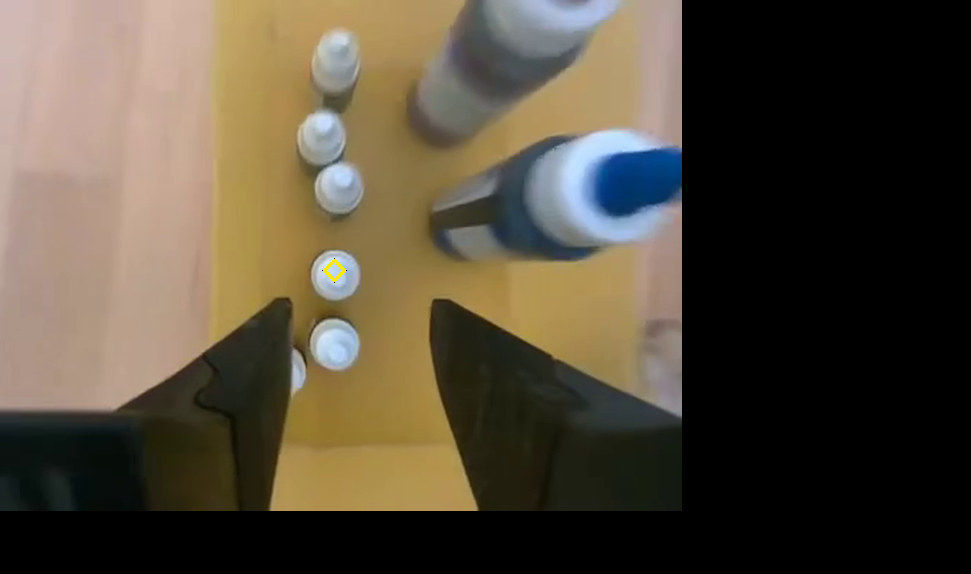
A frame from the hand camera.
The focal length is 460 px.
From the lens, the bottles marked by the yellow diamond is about 16 centimeters away.
